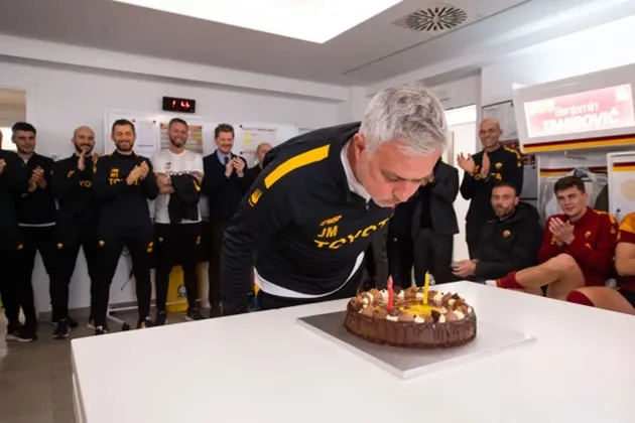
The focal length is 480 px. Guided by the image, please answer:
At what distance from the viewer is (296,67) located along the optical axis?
4.77 metres

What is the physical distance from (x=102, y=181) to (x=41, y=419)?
175 centimetres

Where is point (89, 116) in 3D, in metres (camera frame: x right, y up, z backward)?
(-2.07, 0.86, -4.35)

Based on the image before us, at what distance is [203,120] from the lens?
480cm

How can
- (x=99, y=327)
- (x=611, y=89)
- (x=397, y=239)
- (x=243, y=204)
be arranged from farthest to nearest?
(x=397, y=239)
(x=99, y=327)
(x=611, y=89)
(x=243, y=204)

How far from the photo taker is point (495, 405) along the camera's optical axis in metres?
0.73

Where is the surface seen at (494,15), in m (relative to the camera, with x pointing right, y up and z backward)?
(1.26, 1.40, -3.42)

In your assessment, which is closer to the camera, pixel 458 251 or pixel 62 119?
pixel 62 119

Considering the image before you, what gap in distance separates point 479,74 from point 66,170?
3.75 metres

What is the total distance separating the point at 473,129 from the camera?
6.10 m

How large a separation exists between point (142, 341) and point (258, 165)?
3.71m

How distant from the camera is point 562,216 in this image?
10.1 feet

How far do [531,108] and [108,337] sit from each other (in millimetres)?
3279

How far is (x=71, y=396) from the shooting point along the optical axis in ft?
8.47

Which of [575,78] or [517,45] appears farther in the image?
[517,45]

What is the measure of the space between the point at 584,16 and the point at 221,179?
307 centimetres

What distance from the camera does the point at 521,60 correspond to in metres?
4.08

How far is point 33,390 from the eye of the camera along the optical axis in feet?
8.68

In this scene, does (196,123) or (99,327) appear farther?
(196,123)

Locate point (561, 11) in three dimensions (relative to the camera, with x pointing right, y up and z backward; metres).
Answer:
(1.71, 1.40, -3.35)

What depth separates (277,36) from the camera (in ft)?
12.6

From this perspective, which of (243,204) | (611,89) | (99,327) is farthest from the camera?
(99,327)

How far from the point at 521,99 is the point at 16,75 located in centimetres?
409
